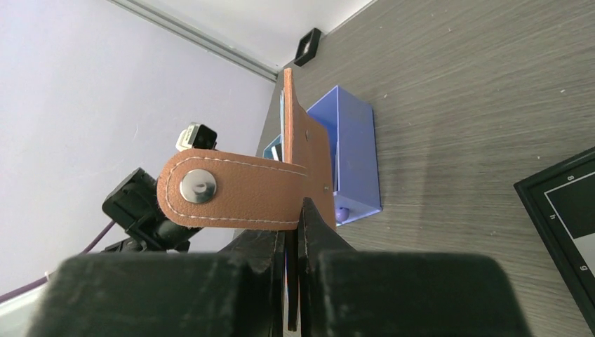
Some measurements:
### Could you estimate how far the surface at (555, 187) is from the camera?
Close to 21.2 cm.

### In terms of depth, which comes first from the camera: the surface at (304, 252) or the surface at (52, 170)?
That's the surface at (304, 252).

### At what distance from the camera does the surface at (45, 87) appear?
66.6 cm.

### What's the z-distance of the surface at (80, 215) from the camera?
It's roughly 68.5 cm from the lens.

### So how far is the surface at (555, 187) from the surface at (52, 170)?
roughly 85.6 cm

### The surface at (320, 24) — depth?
That's 68.3 cm.

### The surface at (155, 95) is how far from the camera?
Somewhere near 77.5 cm.

